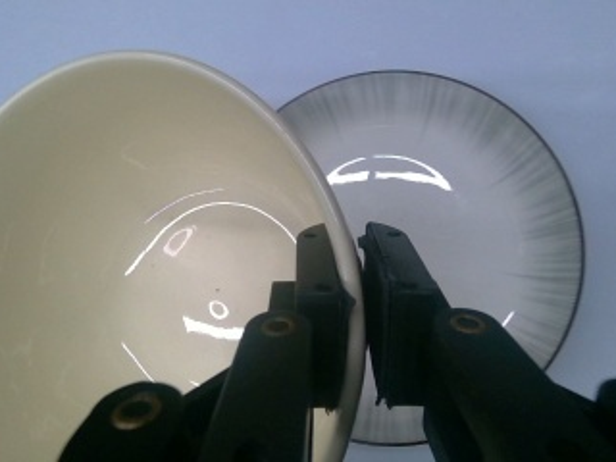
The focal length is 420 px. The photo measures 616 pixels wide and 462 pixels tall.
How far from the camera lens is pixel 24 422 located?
13.9 cm

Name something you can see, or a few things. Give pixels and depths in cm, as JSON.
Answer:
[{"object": "grey streaked plate", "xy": [484, 193], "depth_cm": 21.0}, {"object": "bowl", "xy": [118, 270], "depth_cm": 16.6}]

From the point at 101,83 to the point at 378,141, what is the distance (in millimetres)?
151

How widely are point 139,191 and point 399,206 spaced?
0.445 feet

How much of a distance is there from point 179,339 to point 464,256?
0.145 m

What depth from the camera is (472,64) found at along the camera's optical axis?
23.5 centimetres

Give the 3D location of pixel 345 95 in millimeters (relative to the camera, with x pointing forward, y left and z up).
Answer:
(226, -20, 73)

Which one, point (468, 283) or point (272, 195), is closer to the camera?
point (272, 195)

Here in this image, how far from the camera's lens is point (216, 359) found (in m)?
0.157

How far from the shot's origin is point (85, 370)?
0.162 m

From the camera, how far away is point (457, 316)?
2.66 inches

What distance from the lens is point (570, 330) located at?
0.204 metres

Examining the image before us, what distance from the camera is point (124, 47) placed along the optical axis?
0.308 metres

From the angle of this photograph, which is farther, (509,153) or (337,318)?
(509,153)

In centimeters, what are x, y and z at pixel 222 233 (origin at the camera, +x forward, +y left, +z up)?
(15.2, 3.1, -0.1)

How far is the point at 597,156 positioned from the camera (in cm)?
21.2

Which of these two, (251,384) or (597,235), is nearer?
(251,384)

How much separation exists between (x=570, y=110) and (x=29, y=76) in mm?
381
